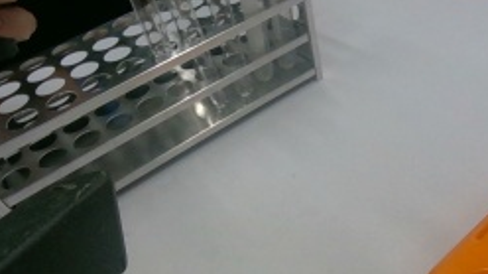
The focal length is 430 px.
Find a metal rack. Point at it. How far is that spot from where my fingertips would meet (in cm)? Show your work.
Where the fingertips would meet: at (336, 212), depth ≈ 11.2 cm
Metal rack: at (40, 109), depth ≈ 25.1 cm
Ahead = object depth - fingertip depth = 25.1 - 11.2 = 13.9 cm
Right of the fingertips ≈ -16.3 cm
Down from the fingertips ≈ -5.2 cm
Straight-line distance = √(ahead² + right² + down²) = √(13.9² + (-16.3)² + (-5.2)²) = 22.0 cm
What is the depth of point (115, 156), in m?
0.288
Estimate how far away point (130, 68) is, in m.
0.267
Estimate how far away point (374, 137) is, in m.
0.293
